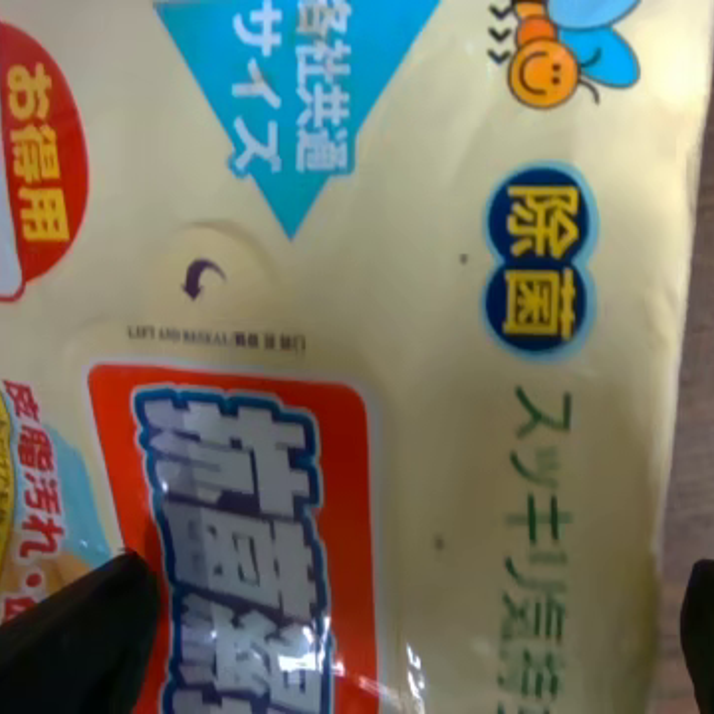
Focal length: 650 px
The gripper-frame move from the fingertips to the packet is 1.3 centimeters left, 5.5 centimeters up and 0.0 centimeters forward.
